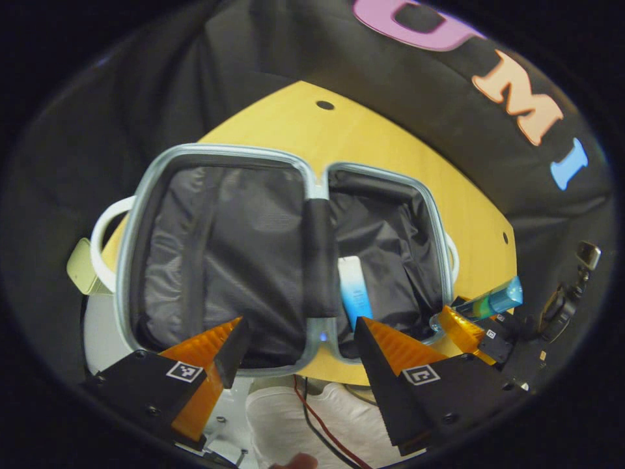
Query: distance from camera to the spot at pixel x=431, y=200? Report lengths in millimetres. Roughly is fine.
Result: 328
Query: From the camera's point of view, is the white-to-blue tube at x=355, y=294 more than 100 millimetres away? True or false?
Result: True
Query: Work out which of the spot at pixel x=196, y=350 and the spot at pixel x=366, y=303 is closer to the camera.
Result: spot at pixel x=196, y=350
Query: Distance of the suitcase at x=228, y=150 from the lens? Report lengths in millimetres. Roughly is fine.
Result: 243
Query: What is the distance between the suitcase at x=228, y=150 and the white-to-blue tube at x=355, y=294, measured point to point? Report lengths in millimetres. Roughly is fine.
Result: 282
Query: Depth to the spot at pixel x=243, y=274, please. Report lengths in millimetres. Roughly is fine.
Result: 213
Query: Report the point-to-point distance between the spot at pixel x=196, y=350 and the spot at pixel x=361, y=266. Report lengths in millimetres. Roughly is fine.
Result: 268
